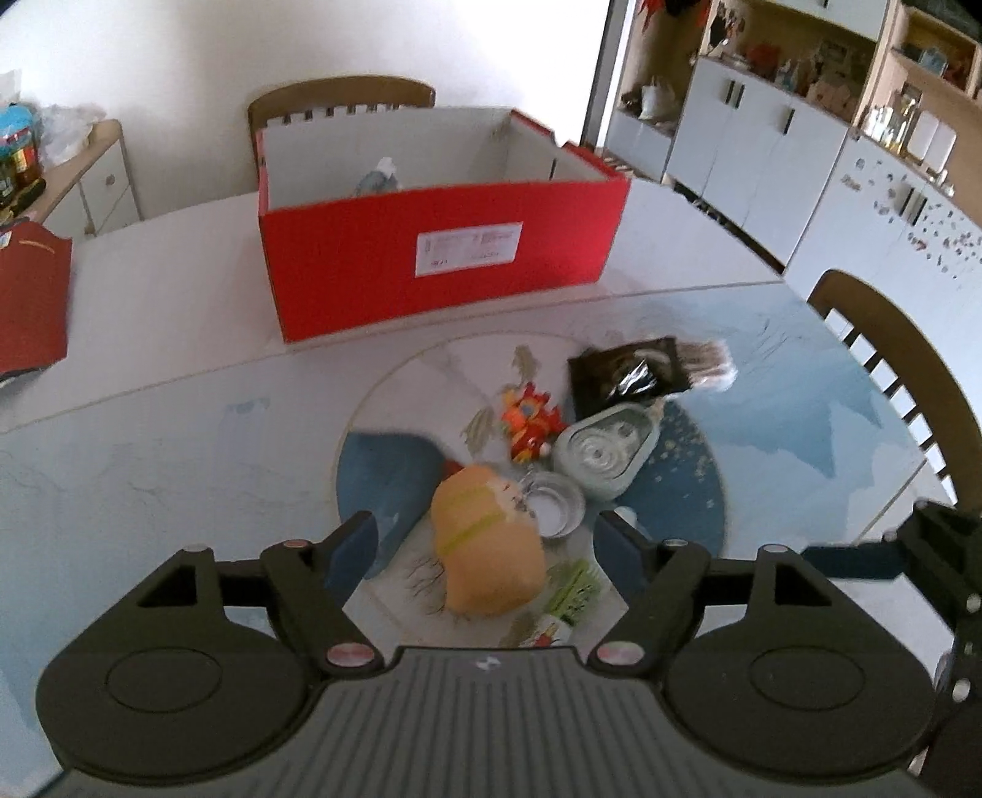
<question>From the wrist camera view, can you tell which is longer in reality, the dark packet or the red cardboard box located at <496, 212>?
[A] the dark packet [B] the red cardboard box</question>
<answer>B</answer>
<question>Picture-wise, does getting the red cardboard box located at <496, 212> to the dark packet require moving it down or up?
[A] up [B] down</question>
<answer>B</answer>
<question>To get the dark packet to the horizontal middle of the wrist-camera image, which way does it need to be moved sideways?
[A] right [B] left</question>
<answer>B</answer>
